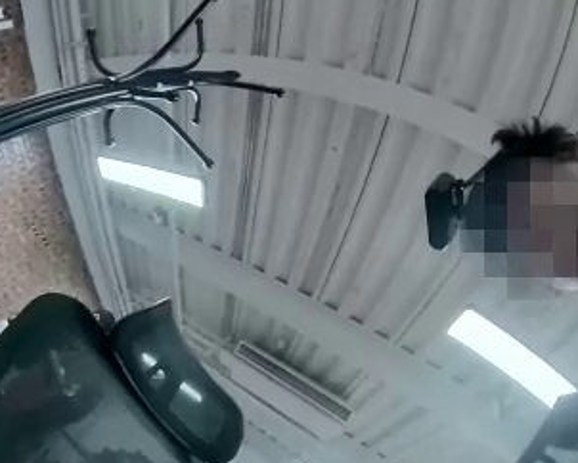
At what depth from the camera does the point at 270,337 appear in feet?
9.468

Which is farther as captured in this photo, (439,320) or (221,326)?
(221,326)

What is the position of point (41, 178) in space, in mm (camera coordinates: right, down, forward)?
(-2358, -709, 2281)

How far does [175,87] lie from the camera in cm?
54.3

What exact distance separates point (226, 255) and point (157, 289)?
1216mm

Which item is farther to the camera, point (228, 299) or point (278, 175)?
point (228, 299)

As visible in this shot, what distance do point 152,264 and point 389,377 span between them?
8.797 feet

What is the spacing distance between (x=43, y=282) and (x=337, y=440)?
3.933 meters

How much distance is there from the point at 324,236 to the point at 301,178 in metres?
0.445

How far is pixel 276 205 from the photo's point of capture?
7.626ft

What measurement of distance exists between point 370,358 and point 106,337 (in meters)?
2.274

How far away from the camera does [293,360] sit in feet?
9.406

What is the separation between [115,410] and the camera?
0.285m

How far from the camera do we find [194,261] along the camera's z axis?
2.720 m

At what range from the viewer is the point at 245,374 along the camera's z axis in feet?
9.208

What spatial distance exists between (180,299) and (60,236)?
162.5 cm

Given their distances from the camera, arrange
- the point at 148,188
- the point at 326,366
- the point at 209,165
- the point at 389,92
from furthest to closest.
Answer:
the point at 326,366 → the point at 148,188 → the point at 389,92 → the point at 209,165

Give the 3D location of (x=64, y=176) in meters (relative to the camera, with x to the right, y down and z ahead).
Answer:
(-2.204, -0.718, 2.463)

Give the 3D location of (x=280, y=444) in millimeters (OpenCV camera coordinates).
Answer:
(48, 2800, 3228)

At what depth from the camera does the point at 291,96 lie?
194.7 cm

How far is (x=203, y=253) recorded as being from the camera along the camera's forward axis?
2756mm

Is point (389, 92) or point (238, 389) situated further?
point (238, 389)

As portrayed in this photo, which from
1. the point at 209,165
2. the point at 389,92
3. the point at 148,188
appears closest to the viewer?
the point at 209,165
